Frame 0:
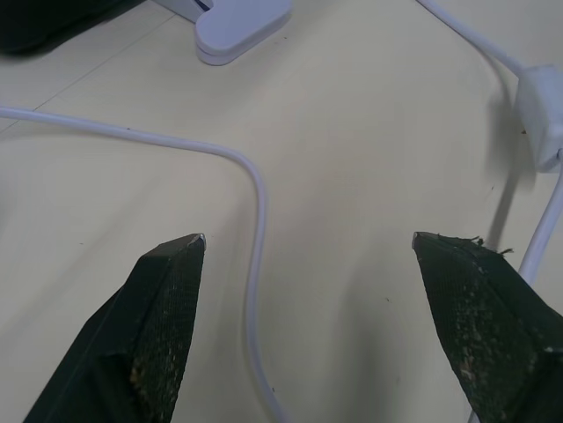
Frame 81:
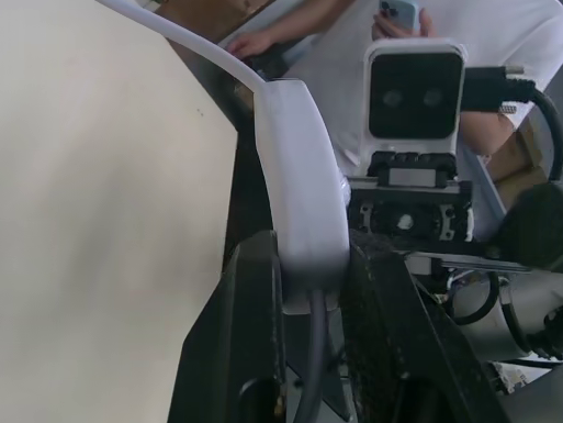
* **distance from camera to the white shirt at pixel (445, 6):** 87.8 cm.
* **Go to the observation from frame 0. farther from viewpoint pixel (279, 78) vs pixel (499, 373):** Pixel (279, 78).
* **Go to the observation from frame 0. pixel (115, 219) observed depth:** 14.9 cm.
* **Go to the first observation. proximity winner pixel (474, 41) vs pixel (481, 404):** Pixel (481, 404).
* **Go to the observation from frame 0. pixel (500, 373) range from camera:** 6.4 cm.
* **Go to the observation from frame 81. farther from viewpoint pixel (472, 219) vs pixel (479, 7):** Pixel (479, 7).
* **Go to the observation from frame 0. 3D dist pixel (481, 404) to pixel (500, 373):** 0.9 cm.
